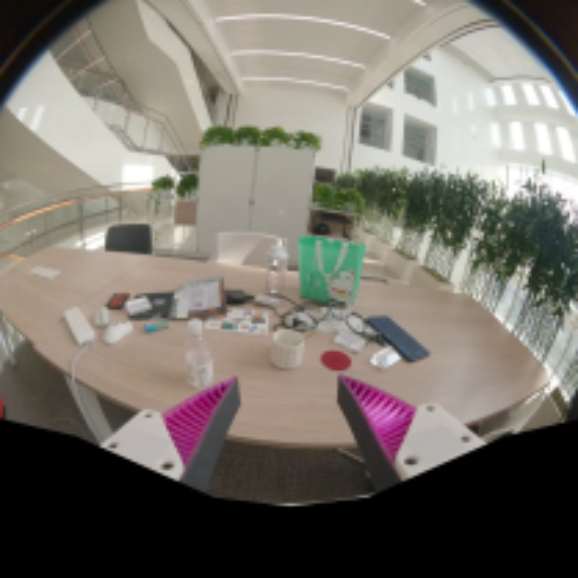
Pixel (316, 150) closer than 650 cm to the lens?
yes
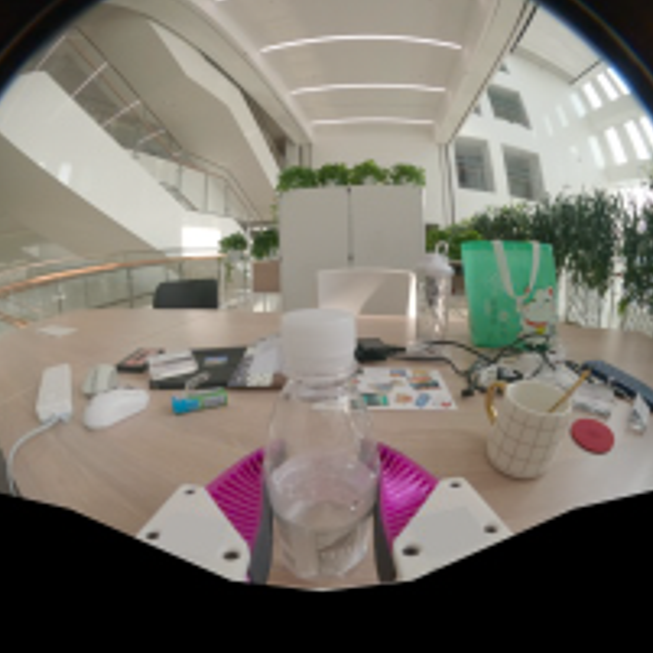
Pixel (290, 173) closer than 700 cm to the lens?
yes
